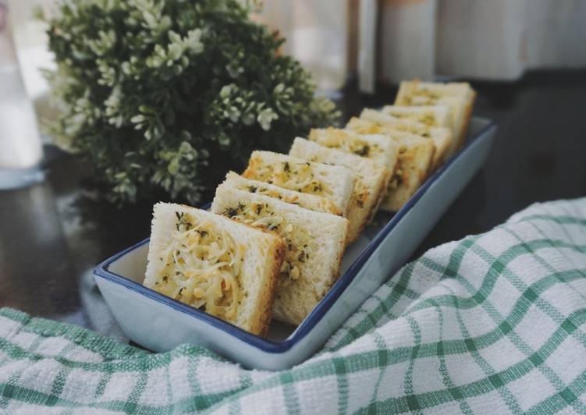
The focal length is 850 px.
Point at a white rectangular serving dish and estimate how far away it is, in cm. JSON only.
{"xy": [334, 307], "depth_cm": 43.3}
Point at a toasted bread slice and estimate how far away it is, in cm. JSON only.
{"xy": [300, 242], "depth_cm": 45.9}
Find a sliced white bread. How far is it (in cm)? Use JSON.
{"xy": [214, 265], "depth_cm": 43.7}
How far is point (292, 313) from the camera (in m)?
0.455
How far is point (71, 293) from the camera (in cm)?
53.1
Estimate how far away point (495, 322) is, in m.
0.457
